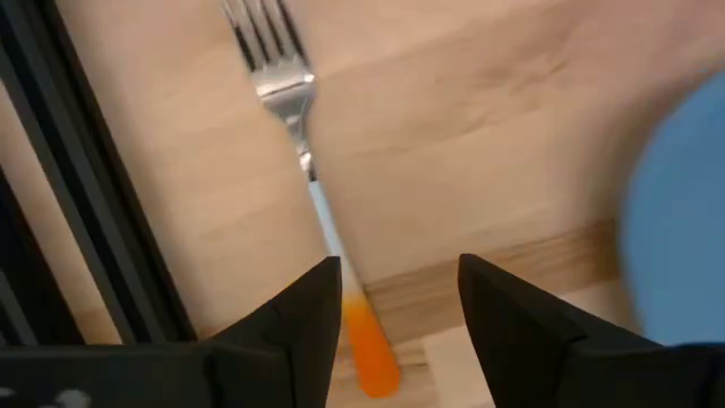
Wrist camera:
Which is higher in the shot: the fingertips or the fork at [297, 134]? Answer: The fork at [297, 134] is higher in the shot.
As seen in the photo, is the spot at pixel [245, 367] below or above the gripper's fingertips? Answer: The spot at pixel [245, 367] appears below the gripper's fingertips in the photo.
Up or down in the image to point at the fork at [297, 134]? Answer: Up in the wrist-cam view.
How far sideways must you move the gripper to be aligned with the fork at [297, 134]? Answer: It's 4.1 cm left.
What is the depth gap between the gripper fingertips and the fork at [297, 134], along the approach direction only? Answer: Roughly 6.7 cm.
